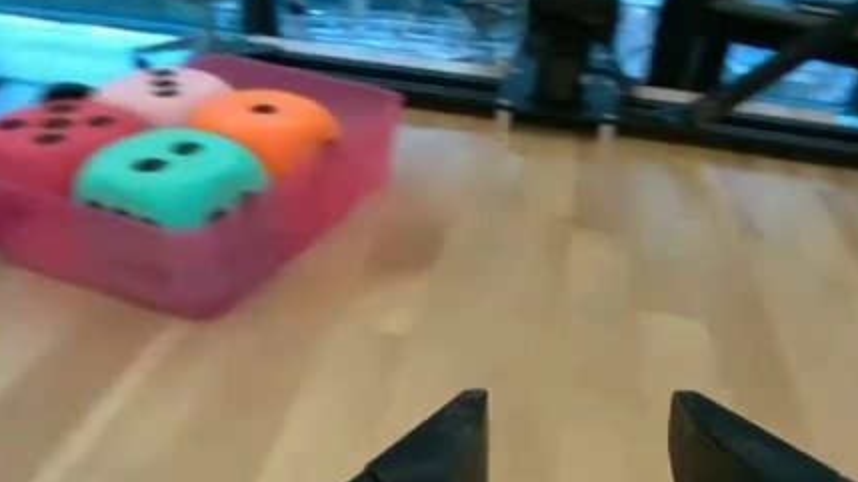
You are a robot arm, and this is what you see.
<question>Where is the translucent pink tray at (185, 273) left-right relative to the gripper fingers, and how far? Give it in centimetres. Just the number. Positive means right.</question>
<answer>-19.2</answer>
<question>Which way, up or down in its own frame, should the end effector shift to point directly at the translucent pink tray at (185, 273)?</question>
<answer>down</answer>
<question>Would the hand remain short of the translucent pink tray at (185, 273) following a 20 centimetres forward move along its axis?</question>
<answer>Yes</answer>
